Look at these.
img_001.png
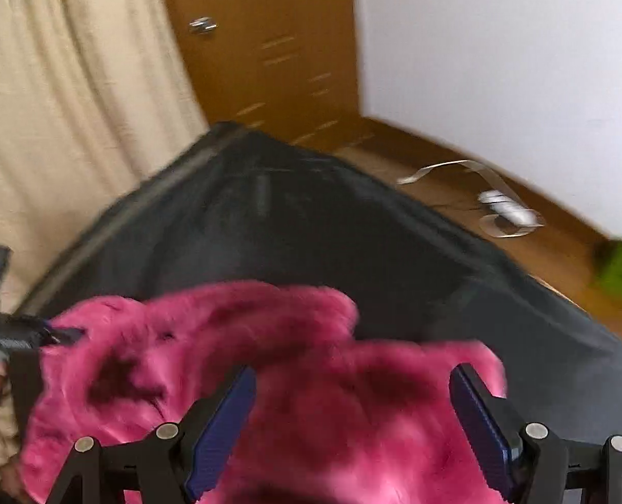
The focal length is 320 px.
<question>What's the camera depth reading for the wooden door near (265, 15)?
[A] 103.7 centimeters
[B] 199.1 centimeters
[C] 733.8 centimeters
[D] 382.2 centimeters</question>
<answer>[A] 103.7 centimeters</answer>
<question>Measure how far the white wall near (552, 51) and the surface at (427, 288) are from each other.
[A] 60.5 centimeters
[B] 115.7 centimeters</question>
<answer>[B] 115.7 centimeters</answer>
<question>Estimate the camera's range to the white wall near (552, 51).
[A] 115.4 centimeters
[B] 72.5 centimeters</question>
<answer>[B] 72.5 centimeters</answer>
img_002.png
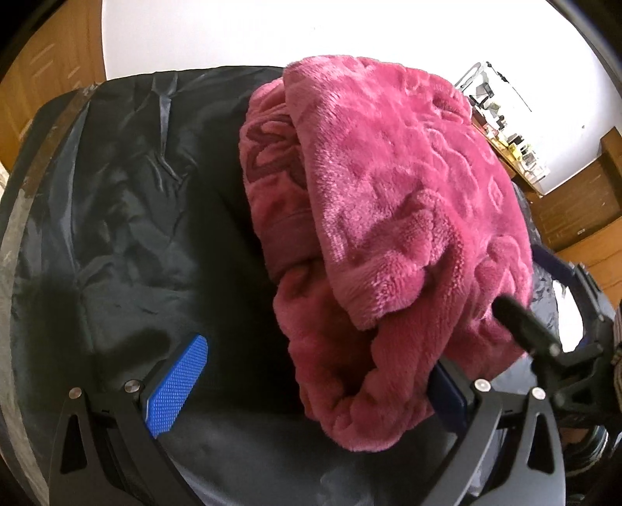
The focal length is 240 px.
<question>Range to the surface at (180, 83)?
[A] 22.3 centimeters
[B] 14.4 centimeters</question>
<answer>[A] 22.3 centimeters</answer>
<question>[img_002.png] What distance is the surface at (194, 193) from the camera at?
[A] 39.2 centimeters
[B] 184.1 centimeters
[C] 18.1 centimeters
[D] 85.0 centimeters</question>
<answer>[C] 18.1 centimeters</answer>
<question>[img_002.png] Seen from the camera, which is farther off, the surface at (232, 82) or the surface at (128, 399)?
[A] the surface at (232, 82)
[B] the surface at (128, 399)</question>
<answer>[A] the surface at (232, 82)</answer>
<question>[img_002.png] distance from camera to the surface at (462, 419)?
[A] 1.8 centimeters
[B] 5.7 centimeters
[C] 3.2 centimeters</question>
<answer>[B] 5.7 centimeters</answer>
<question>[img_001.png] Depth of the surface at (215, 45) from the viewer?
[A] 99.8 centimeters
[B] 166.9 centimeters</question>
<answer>[A] 99.8 centimeters</answer>
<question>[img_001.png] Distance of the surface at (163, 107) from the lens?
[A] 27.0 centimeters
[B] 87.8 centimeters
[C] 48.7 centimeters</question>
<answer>[B] 87.8 centimeters</answer>
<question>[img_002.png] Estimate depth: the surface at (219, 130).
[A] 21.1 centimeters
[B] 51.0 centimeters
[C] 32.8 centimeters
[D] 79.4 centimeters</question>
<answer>[A] 21.1 centimeters</answer>
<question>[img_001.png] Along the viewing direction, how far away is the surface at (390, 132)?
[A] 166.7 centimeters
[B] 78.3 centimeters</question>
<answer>[A] 166.7 centimeters</answer>
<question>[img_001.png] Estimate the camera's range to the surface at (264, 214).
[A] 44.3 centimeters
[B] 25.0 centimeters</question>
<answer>[A] 44.3 centimeters</answer>
